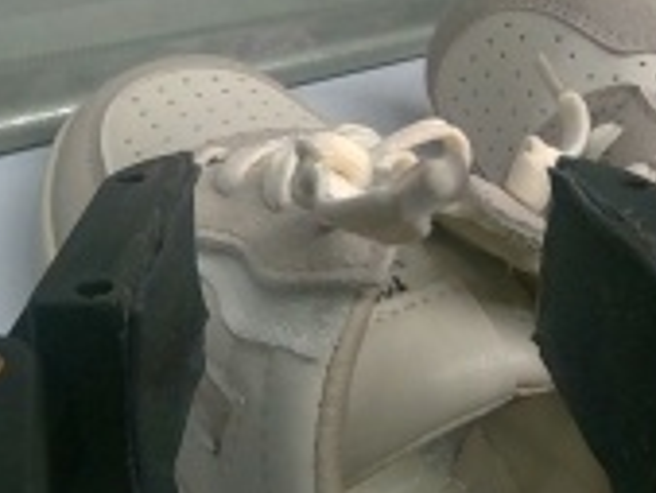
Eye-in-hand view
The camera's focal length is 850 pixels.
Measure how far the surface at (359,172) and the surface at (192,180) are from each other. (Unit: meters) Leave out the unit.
0.020
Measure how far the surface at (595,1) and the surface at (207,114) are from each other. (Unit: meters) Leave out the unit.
0.092
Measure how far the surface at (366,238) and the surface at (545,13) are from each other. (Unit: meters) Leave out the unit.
0.119
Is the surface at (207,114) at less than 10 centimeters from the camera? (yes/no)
No
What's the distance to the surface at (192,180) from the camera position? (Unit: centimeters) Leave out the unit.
9.8
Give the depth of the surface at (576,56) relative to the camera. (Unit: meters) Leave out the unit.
0.189
